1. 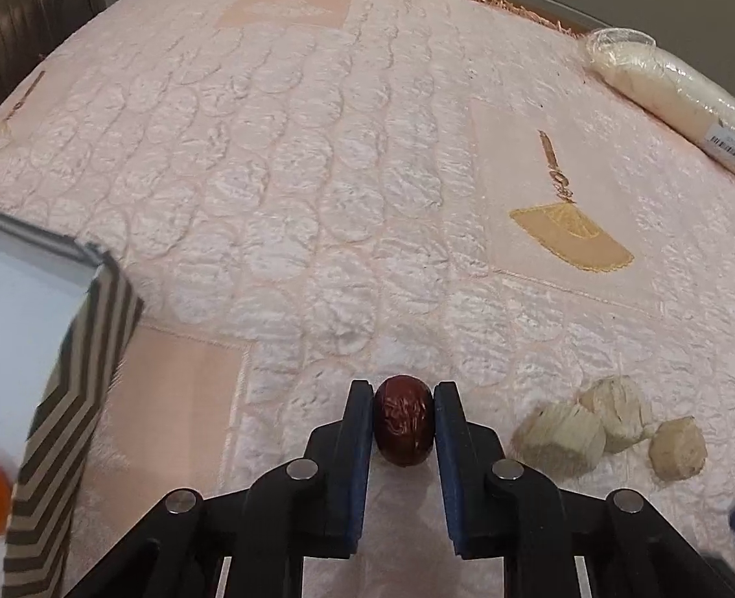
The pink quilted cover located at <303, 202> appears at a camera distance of 16.7 cm.
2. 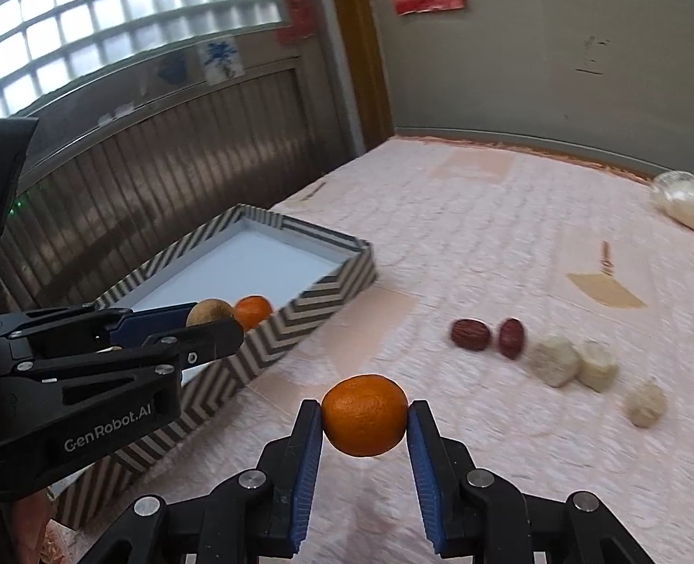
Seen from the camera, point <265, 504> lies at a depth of 6.8 cm.
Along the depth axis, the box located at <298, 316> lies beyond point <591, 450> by 10.6 cm.
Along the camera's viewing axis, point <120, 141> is 40.7 cm out.
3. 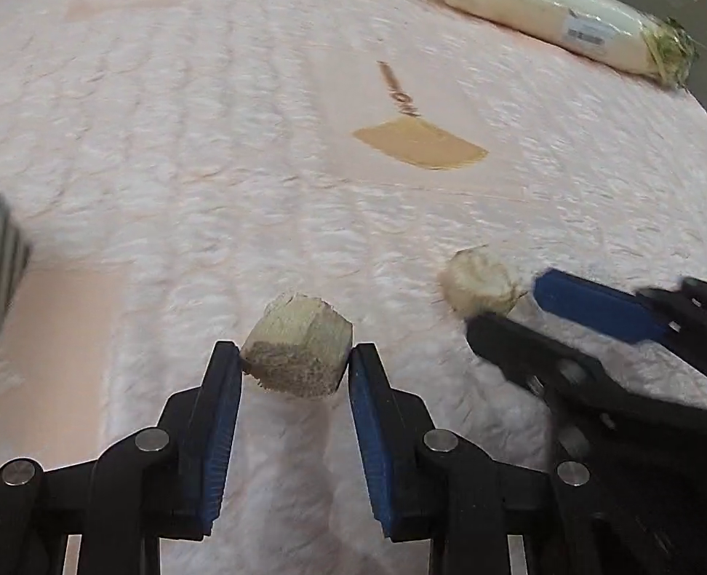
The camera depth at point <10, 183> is 16.6 cm.
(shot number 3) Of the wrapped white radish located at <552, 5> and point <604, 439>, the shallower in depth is point <604, 439>.
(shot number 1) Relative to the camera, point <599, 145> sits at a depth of 23.0 cm.
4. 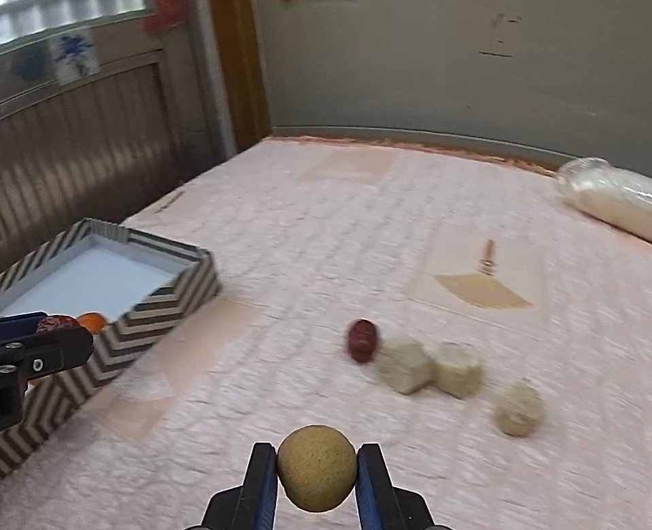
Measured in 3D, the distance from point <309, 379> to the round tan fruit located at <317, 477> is 13.9 cm.
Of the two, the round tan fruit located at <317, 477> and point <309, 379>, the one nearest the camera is the round tan fruit located at <317, 477>.
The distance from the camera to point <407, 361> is 21.6 cm.
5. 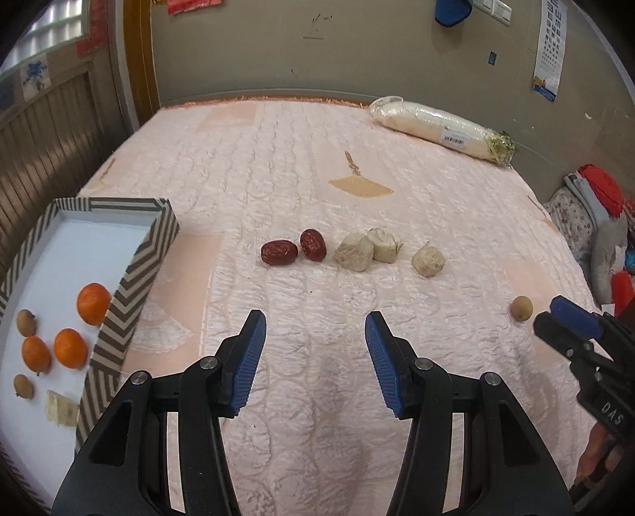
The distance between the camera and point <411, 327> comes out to 16.9 cm.
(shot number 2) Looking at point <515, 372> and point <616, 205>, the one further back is point <616, 205>.
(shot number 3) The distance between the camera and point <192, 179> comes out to 18.8 cm.
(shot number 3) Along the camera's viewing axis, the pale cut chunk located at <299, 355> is 11.6 cm out.
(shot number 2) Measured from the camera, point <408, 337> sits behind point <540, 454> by 8.9 cm.
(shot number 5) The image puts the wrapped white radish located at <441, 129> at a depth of 34.9 cm.
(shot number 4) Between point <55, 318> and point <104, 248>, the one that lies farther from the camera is point <104, 248>.
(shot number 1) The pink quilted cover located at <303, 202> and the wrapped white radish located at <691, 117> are 34.3 cm apart.
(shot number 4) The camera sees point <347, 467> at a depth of 10.3 cm.
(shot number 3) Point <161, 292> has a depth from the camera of 15.6 cm.
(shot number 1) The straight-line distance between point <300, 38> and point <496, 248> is 20.6 cm.
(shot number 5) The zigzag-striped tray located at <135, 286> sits 14.3 cm from the camera.
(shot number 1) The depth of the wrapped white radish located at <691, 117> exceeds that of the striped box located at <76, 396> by 14.1 cm.
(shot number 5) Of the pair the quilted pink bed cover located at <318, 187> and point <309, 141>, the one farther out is point <309, 141>.
